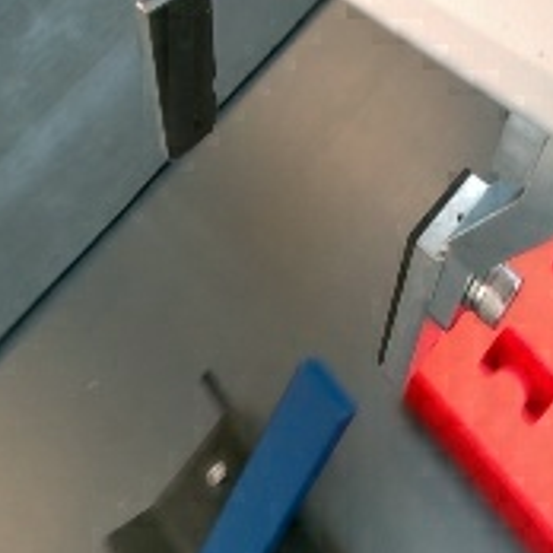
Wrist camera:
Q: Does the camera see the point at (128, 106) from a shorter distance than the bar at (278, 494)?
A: nope
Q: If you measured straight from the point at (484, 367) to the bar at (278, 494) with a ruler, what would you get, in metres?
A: Approximately 0.155 m.
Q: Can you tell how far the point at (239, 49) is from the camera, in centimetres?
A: Maybe 45.7 cm.
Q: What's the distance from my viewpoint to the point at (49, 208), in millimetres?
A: The point at (49, 208) sits about 406 mm away.
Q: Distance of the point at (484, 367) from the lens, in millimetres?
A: Roughly 325 mm from the viewpoint.
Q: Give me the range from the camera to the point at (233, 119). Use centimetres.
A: Roughly 45.5 cm from the viewpoint.
